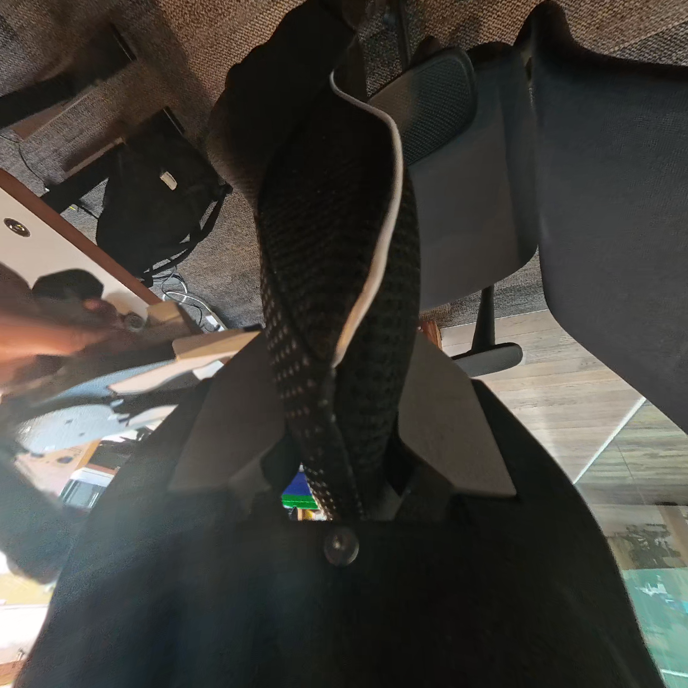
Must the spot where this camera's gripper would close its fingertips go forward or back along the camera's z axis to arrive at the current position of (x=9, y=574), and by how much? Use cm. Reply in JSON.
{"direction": "forward", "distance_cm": 22.9}

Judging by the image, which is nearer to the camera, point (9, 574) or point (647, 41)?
point (9, 574)

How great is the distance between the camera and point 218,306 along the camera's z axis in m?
1.637

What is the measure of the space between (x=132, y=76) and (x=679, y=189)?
4.224 feet

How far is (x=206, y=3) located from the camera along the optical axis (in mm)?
730

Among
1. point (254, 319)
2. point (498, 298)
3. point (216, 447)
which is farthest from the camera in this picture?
point (254, 319)

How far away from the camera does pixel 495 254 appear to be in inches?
27.63

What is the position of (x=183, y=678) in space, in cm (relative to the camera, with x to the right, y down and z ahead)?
(-2.1, 4.3, 3.7)

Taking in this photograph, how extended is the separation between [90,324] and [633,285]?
592 millimetres

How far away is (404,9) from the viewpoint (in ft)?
2.256

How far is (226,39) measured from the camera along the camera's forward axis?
778 millimetres

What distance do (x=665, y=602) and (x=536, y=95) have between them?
193.94 inches

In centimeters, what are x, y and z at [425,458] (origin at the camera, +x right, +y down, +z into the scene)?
(1.9, 2.7, 6.8)

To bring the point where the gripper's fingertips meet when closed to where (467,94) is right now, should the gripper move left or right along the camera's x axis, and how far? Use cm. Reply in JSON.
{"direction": "right", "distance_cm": 13.9}

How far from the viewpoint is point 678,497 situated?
3811mm

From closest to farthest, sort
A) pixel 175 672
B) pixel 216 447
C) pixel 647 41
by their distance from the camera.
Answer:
1. pixel 175 672
2. pixel 216 447
3. pixel 647 41

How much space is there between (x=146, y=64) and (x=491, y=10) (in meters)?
0.936

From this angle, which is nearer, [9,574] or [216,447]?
[216,447]

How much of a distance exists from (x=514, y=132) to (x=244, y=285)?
4.179 ft

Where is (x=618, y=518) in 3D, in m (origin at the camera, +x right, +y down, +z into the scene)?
(3.599, 2.285, 3.783)

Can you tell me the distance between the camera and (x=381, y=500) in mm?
78

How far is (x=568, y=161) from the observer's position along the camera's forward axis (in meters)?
0.377

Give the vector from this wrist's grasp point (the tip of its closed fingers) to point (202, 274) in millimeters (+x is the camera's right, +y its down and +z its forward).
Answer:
(-713, -335, 1304)

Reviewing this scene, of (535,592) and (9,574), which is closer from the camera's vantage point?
(535,592)

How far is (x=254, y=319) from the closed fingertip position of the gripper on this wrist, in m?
1.643

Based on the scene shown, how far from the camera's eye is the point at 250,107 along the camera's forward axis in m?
0.103
